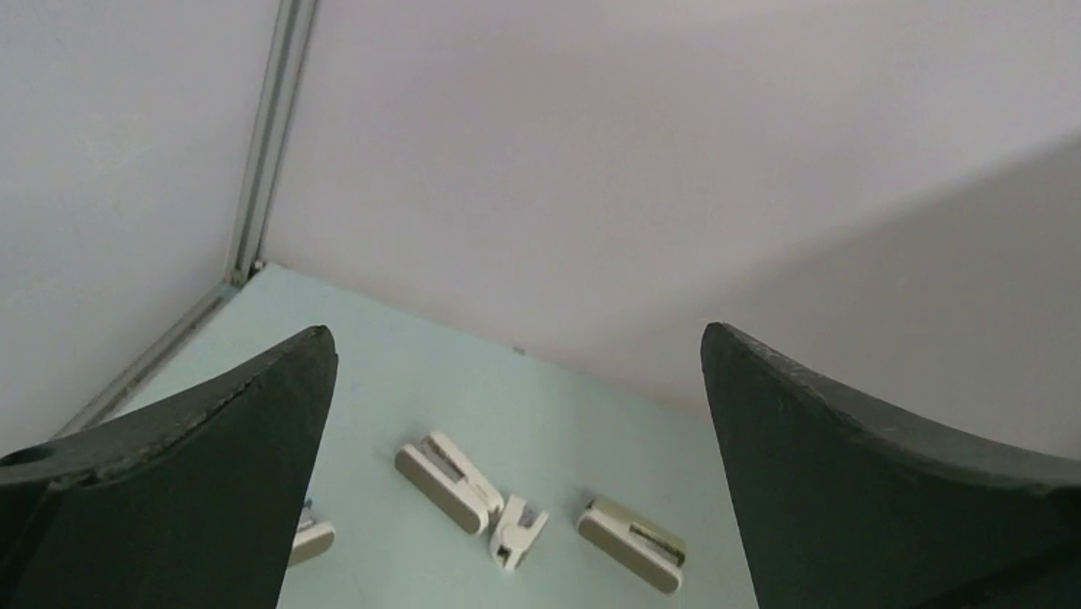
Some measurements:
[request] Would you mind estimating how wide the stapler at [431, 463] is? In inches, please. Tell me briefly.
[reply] That'd be about 1.9 in.
